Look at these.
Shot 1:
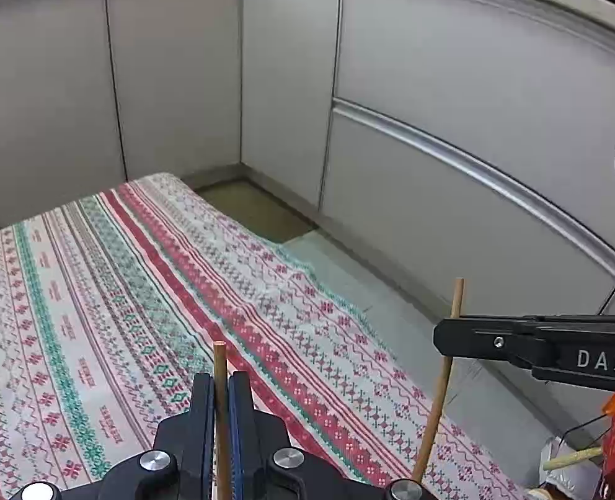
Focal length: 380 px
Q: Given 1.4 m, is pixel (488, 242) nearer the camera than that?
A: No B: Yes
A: B: Yes
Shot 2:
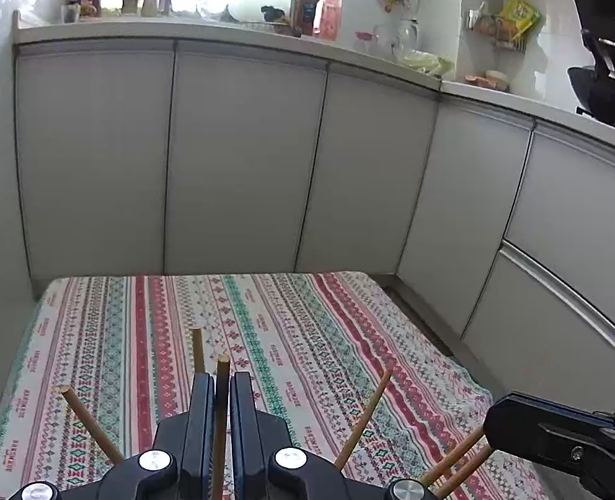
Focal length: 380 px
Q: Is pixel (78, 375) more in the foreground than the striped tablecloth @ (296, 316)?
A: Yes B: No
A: A: Yes
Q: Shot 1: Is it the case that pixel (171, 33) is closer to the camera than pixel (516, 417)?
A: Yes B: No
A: B: No
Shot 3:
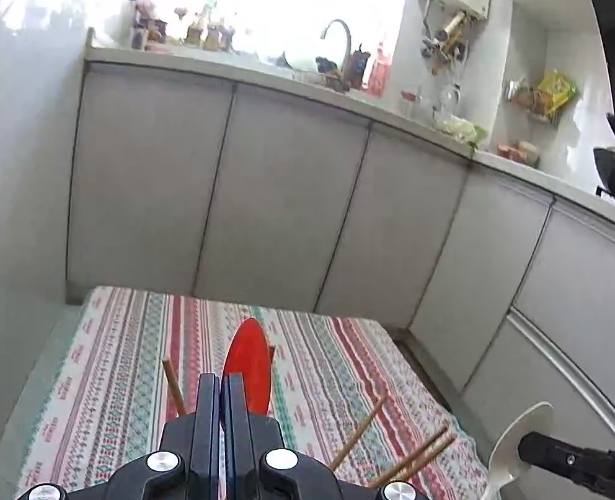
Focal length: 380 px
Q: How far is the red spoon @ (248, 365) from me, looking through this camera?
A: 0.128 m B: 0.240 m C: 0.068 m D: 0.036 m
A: A: 0.128 m
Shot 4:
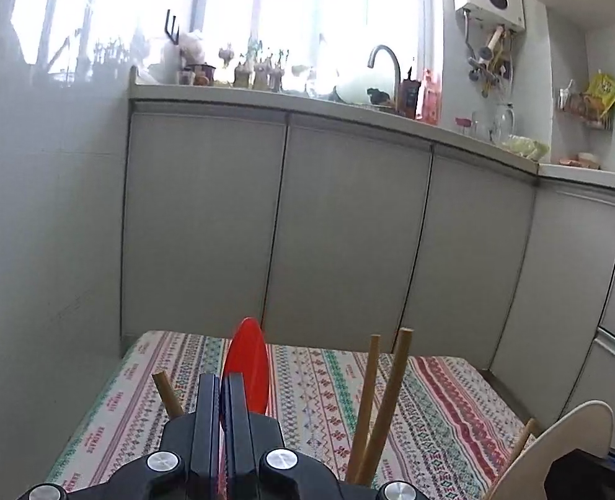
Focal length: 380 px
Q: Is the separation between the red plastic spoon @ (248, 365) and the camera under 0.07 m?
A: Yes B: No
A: B: No
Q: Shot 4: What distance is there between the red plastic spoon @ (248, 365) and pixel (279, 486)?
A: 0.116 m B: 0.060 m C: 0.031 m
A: B: 0.060 m
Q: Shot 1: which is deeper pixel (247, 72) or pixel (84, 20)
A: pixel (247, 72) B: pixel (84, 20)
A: A: pixel (247, 72)
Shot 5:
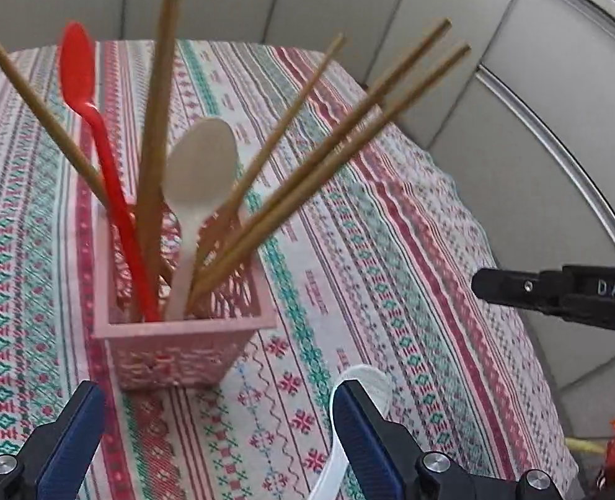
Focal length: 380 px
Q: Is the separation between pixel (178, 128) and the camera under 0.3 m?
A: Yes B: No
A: B: No
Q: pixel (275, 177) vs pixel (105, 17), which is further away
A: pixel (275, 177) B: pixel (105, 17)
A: B: pixel (105, 17)
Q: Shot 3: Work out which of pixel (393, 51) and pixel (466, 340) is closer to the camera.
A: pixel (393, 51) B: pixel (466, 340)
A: B: pixel (466, 340)
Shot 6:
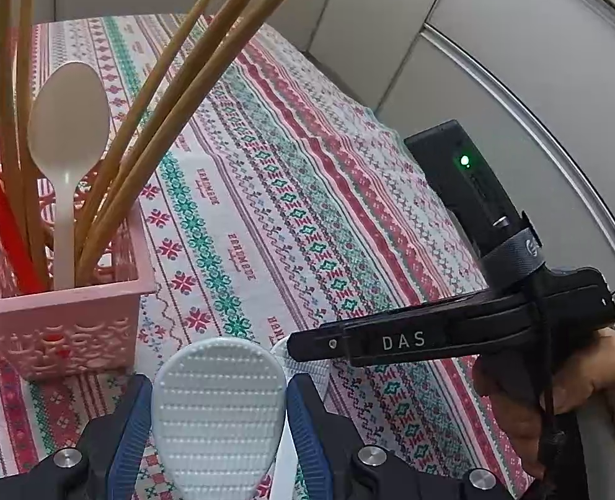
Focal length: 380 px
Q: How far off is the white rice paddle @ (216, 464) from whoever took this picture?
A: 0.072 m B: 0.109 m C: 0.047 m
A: B: 0.109 m
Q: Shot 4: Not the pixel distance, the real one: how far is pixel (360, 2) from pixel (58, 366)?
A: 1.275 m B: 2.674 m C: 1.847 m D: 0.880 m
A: C: 1.847 m
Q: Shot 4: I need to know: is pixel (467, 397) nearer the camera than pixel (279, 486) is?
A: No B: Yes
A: A: No
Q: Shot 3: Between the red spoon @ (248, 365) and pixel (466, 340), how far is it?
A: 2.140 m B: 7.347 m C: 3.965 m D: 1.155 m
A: D: 1.155 m
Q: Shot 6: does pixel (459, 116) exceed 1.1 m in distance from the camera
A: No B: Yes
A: A: No
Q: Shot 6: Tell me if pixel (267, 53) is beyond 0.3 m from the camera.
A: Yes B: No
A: A: Yes
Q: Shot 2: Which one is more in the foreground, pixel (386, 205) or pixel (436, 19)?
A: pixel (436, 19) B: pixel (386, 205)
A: B: pixel (386, 205)
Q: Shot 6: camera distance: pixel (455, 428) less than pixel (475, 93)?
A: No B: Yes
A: B: Yes
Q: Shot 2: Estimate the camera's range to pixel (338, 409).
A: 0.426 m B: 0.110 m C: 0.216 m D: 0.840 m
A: A: 0.426 m
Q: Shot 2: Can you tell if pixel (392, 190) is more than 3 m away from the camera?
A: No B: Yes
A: A: No
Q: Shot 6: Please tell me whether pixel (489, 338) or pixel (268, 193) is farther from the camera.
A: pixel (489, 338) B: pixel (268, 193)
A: B: pixel (268, 193)
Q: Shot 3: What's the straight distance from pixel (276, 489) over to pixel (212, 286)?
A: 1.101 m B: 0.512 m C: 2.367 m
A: A: 1.101 m
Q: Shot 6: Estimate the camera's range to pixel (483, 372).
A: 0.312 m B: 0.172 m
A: B: 0.172 m
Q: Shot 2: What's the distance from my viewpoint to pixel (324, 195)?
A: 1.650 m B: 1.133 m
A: B: 1.133 m
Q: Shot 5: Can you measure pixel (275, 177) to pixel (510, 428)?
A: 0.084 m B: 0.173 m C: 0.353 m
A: C: 0.353 m
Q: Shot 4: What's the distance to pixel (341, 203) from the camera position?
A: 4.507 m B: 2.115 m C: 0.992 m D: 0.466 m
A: C: 0.992 m
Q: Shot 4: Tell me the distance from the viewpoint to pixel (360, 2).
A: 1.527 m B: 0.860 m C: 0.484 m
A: A: 1.527 m
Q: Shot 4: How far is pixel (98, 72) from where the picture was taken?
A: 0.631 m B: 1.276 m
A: A: 0.631 m
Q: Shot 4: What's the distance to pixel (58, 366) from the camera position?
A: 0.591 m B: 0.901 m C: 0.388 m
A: A: 0.591 m
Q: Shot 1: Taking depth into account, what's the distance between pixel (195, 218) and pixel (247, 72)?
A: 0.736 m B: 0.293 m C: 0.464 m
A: A: 0.736 m
